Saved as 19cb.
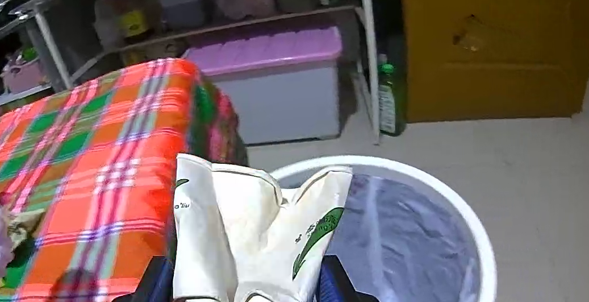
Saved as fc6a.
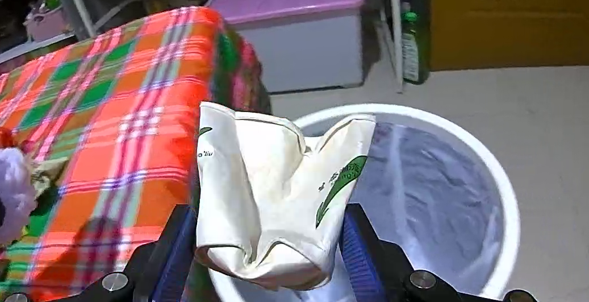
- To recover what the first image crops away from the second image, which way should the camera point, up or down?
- Down.
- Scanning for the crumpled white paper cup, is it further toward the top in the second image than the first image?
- Yes.
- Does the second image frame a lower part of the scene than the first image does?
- Yes.
